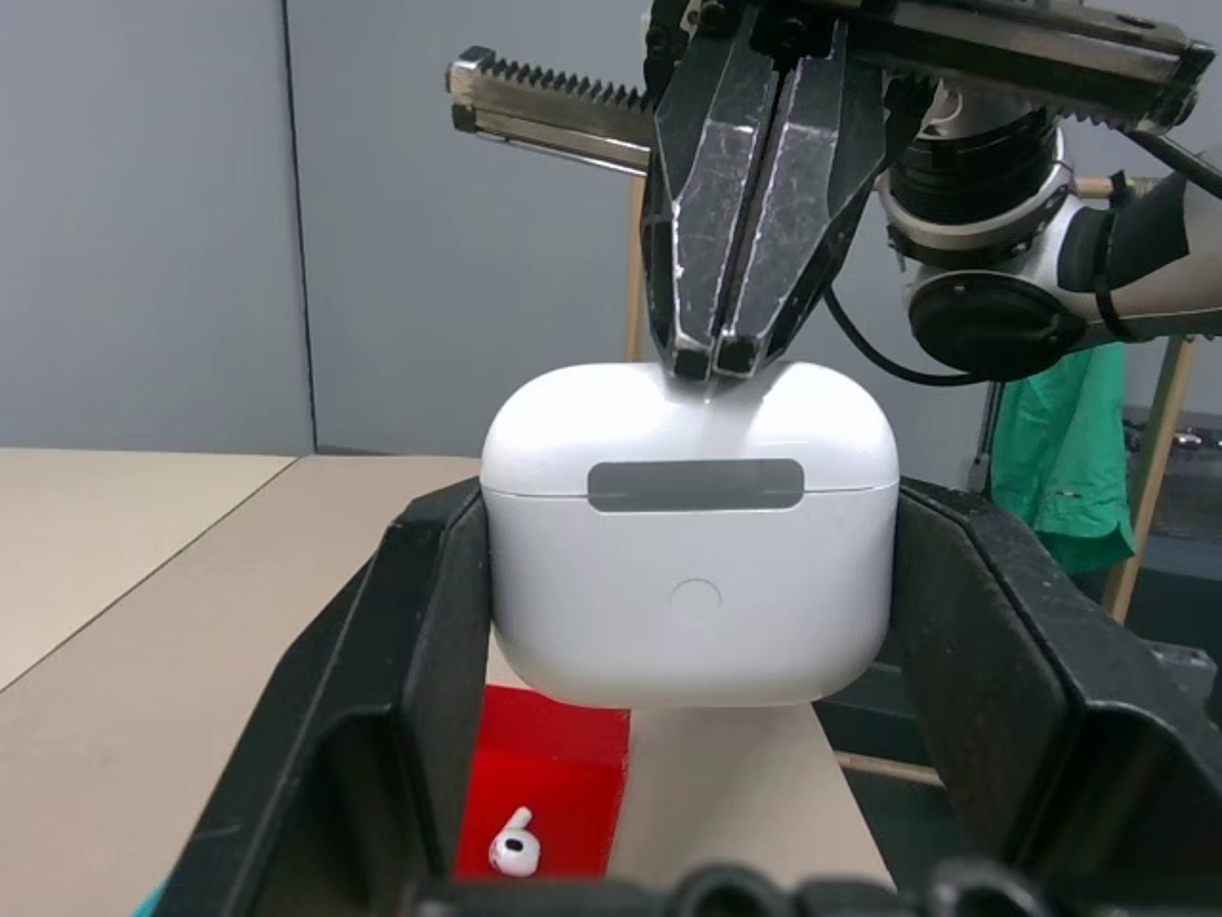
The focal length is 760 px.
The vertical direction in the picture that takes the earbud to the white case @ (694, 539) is up.
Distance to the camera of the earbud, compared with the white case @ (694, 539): farther.
